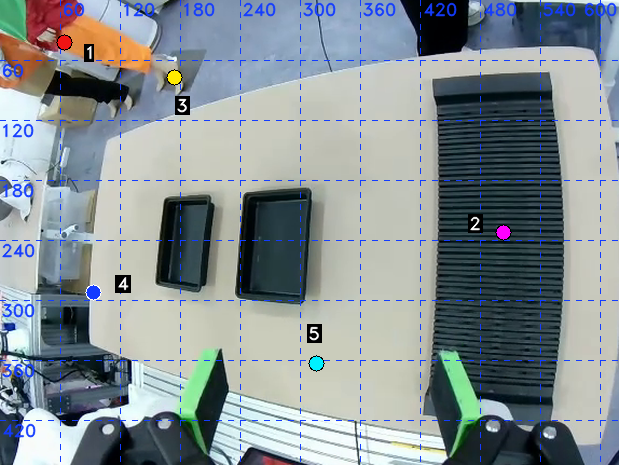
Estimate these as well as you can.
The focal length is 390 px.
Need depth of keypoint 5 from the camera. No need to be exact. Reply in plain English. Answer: The image puts keypoint 5 at a depth of 61 cm.
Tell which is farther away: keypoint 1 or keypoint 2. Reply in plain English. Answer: Of keypoint 1 and keypoint 2, the one with the larger depth is keypoint 1.
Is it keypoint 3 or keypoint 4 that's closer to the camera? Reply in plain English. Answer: Of keypoint 3 and keypoint 4, the shallower in depth is keypoint 4.
